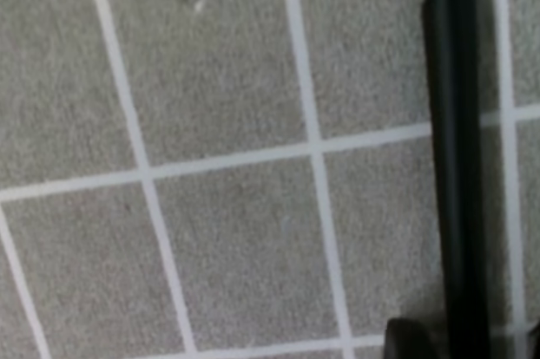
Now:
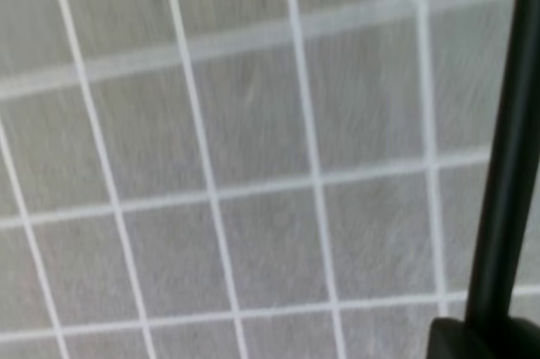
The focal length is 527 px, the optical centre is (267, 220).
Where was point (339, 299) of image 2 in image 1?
[352, 334]
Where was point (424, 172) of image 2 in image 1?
[501, 128]
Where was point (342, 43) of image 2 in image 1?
out of view
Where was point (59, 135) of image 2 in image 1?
out of view
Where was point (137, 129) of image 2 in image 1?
[11, 61]
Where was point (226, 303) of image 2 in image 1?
[176, 343]
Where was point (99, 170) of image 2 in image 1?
out of view
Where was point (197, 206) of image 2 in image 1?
[121, 191]
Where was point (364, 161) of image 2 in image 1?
[400, 111]
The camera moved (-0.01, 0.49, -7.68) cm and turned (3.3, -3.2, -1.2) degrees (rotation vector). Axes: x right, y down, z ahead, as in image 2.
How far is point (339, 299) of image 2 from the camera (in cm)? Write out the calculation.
Match in image 1: (352, 334)
Lens distortion: small
Corrected for the turn = (352, 334) rotated by (-3.3, 3.2, 1.2) degrees = (381, 370)
Shift in y = 370 - 299 = 71 px
Pixels from centre = 370 - 220 = 150 px
Depth = (focal length · move down - pixels from centre · move ahead) / shift = (527 · 0.49 - 150 · (-7.68)) / 71 = (258.23 - (-1152)) / 71 = 1410.23 / 71 = 19.9 cm
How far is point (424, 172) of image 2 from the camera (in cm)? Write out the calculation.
Match in image 1: (501, 128)
Lens distortion: small
Corrected for the turn = (501, 128) rotated by (-3.3, 3.2, 1.2) degrees = (537, 162)
Shift in x = 537 - 424 = 113 px
Pixels from centre = 537 - 267 = 270 px
Depth = (focal length · move right - pixels from centre · move ahead) / shift = (527 · (-0.01) - 270 · (-7.68)) / 113 = (-5.27 - (-2073.6)) / 113 = 2068.33 / 113 = 18.3 cm
